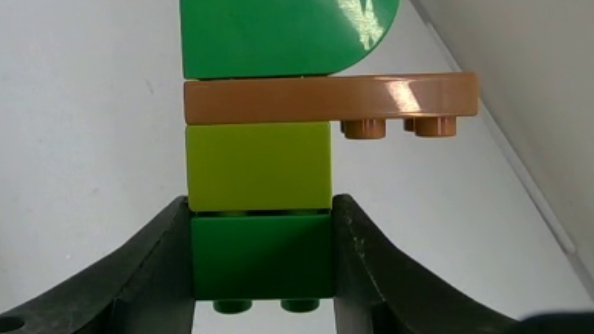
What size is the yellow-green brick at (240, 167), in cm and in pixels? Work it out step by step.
Physical size ≈ 3.1 cm
Edges: (186, 169), (329, 165)
Size in the image = sqrt((329 - 186)^2 + (169 - 165)^2) = 143 px
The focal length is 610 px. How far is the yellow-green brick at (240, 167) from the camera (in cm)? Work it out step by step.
Distance = focal length * physical size / size in the image = 610 * 3.1 / 143 = 13.2 cm
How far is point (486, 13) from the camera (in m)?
0.538
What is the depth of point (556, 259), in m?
0.489
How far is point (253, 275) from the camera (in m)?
0.134
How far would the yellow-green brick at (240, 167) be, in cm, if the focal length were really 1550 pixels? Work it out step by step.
Distance = focal length * physical size / size in the image = 1550 * 3.1 / 143 = 33.6 cm
